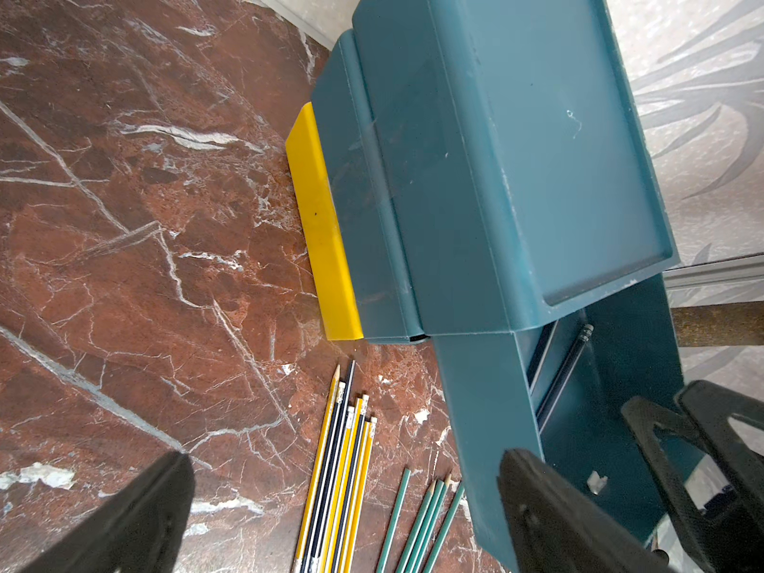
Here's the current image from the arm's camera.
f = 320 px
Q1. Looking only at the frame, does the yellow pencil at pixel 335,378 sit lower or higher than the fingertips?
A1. higher

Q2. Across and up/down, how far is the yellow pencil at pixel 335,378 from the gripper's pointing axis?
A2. left 0.4 in and down 5.6 in

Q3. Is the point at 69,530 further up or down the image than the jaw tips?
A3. down

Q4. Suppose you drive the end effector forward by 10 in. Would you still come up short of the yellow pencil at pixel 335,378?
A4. no

